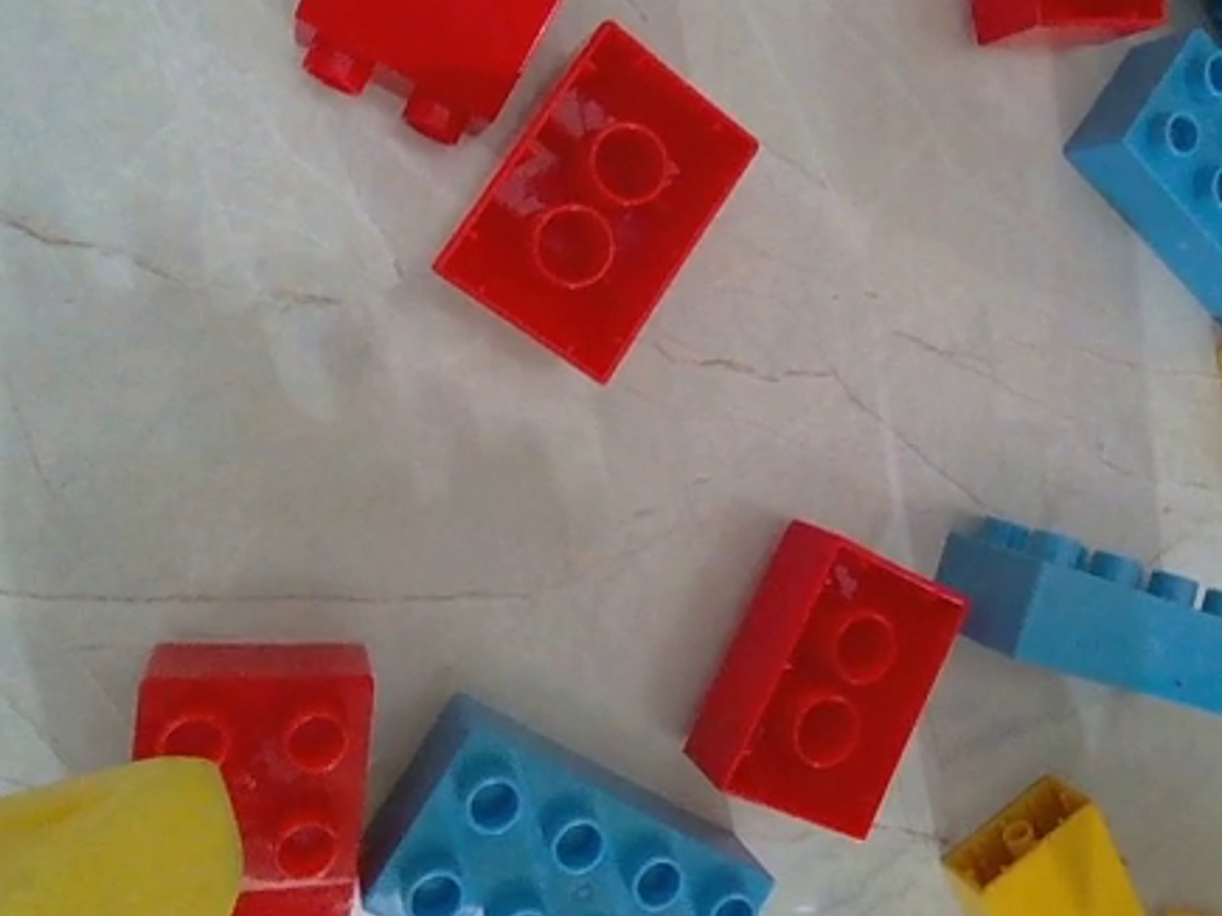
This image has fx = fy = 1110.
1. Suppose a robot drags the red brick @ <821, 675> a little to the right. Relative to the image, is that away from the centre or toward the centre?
away from the centre
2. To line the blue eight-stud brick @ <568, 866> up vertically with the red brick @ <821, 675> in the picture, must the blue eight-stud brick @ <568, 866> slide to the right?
yes
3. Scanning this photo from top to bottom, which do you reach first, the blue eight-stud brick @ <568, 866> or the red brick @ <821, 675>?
the red brick
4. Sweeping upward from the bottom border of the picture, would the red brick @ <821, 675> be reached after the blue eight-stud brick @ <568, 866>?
yes
